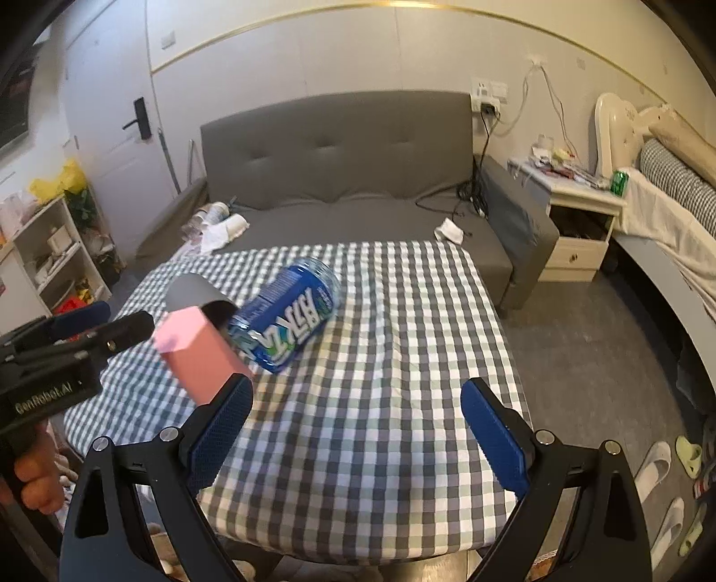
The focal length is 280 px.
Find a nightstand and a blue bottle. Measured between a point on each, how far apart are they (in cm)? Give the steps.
Nightstand: at (585, 239), depth ≈ 91.4 cm
Blue bottle: at (291, 308), depth ≈ 24.0 cm
Difference in the image plane ≈ 113.0 cm
Depth difference = 91.4 − 24.0 = 67.4 cm
Total distance = √(difference in the image plane² + depth difference²) = √(113.0² + 67.4²) = 131.6 cm
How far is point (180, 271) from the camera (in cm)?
42.0
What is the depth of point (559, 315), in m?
0.89
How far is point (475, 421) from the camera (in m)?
0.09
